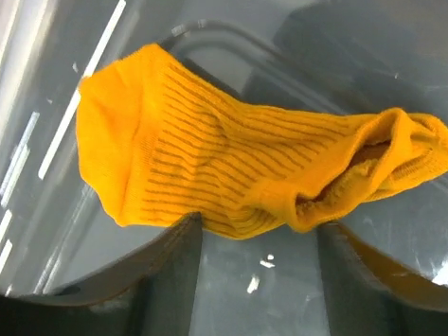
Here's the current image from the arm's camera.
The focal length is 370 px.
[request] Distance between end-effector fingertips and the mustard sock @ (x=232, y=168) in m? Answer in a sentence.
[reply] Right now, the mustard sock is 0.025 metres from the gripper tips.
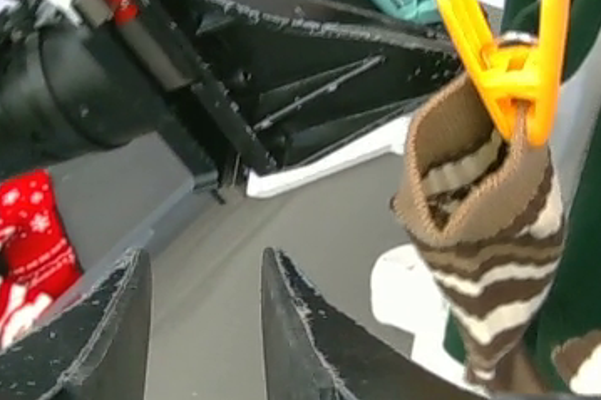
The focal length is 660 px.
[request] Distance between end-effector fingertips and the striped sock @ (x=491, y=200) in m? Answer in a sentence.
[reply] Right now, the striped sock @ (x=491, y=200) is 0.088 metres from the gripper tips.
